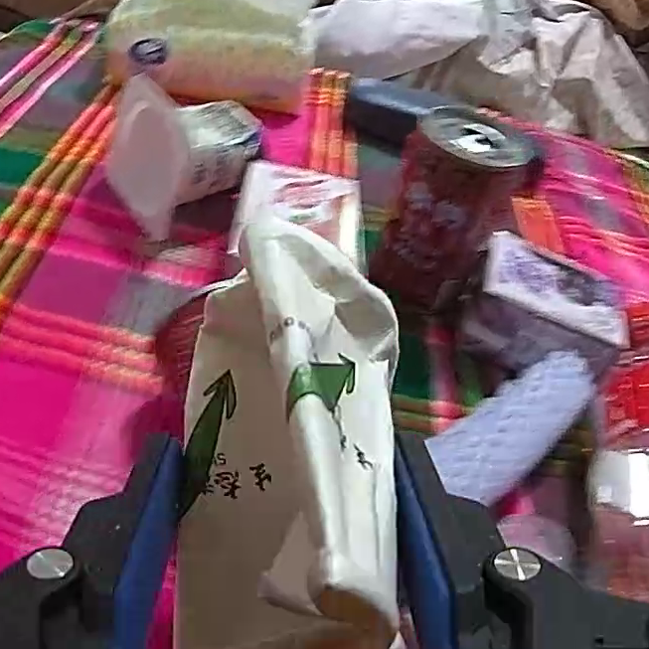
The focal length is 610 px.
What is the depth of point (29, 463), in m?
0.186
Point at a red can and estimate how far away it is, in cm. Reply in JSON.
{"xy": [463, 168], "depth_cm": 22.8}
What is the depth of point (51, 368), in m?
0.215
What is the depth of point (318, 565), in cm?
7.9
